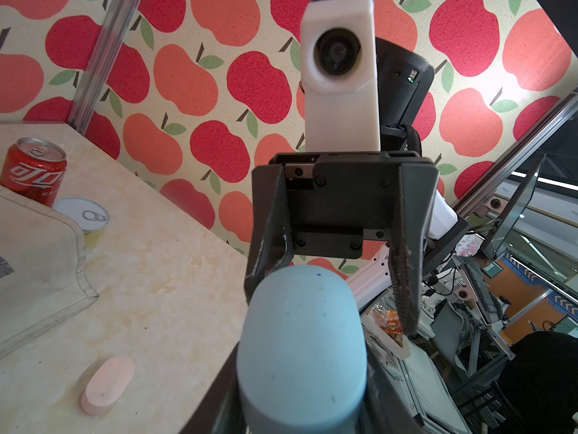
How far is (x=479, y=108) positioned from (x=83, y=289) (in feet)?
3.079

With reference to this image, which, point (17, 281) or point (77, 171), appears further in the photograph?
point (77, 171)

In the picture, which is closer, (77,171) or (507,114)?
(77,171)

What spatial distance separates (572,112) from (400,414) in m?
0.931

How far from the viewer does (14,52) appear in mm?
517

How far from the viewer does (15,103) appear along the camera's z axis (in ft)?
1.889

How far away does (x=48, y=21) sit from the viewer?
1.747 ft

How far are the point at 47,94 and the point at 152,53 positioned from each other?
26.9 centimetres

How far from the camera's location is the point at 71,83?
2.161ft

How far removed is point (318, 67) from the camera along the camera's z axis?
133 mm

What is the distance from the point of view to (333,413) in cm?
6.1

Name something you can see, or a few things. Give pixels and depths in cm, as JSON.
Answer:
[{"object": "silver-topped tin", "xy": [83, 217], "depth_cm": 42.0}, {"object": "red soda can", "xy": [33, 170], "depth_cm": 38.0}]

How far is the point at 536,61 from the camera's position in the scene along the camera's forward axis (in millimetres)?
577

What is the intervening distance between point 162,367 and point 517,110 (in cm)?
96.6

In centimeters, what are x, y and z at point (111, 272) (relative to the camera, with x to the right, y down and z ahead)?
(-31.6, 9.2, 44.9)

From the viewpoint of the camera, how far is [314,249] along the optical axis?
0.163m

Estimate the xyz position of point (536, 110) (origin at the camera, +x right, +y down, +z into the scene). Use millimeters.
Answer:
(658, -265, 610)

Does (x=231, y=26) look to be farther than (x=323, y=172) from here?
Yes
